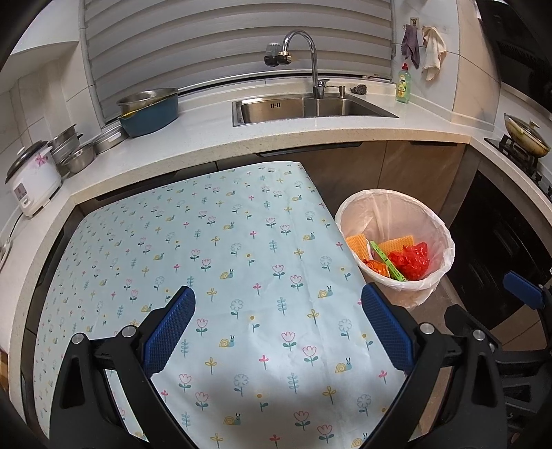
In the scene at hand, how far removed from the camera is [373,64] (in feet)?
2.82

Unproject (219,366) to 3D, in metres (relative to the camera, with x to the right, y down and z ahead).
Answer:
(-0.065, 0.161, 0.195)

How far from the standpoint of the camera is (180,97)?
2.684ft

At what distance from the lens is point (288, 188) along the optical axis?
41.9 cm

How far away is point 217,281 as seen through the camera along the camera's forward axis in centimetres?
28.0

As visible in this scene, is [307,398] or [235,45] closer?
[307,398]

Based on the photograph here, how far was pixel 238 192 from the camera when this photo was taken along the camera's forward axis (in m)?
0.43

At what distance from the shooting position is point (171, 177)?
0.49 m

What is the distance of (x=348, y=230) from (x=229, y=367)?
0.37 meters

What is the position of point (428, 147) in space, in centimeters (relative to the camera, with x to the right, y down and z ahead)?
(54.6, -27.7, 58.5)

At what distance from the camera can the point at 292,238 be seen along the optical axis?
0.32 m

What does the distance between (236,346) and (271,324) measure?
5.1 centimetres

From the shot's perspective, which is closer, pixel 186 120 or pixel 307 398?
pixel 307 398

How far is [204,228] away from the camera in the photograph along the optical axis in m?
0.36

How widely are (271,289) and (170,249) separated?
0.19 meters

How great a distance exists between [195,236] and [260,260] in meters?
0.13

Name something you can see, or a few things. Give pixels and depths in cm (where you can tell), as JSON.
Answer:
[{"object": "pan", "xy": [524, 135]}, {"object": "flowered tablecloth", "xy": [214, 249], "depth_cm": 32.3}, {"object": "sink", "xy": [311, 107], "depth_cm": 86.9}]

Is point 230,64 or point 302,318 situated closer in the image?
point 302,318
